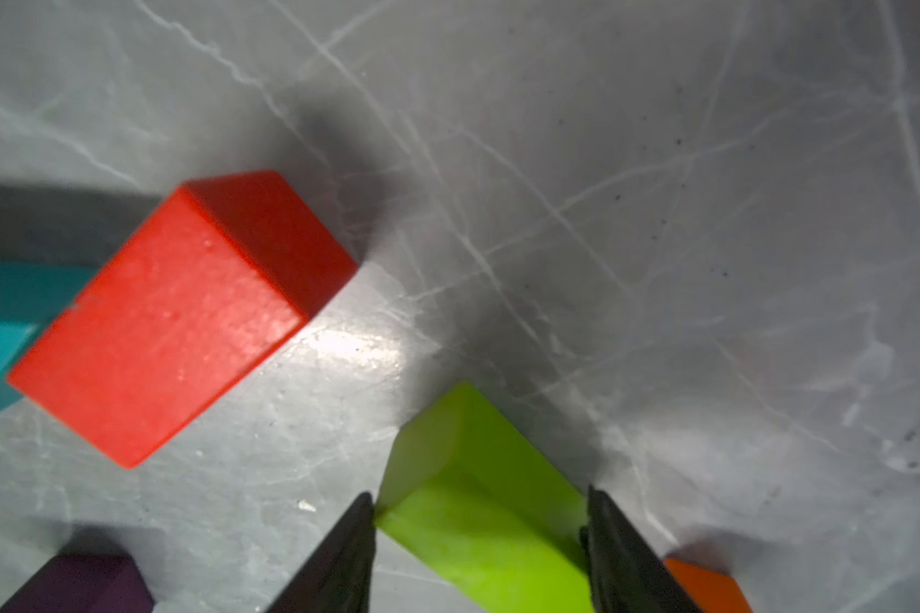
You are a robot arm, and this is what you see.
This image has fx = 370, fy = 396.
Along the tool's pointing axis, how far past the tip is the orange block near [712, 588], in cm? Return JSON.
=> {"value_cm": 1.3}
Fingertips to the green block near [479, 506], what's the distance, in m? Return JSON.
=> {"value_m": 0.013}
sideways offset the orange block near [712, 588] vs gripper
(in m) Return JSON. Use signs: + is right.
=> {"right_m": 0.087}
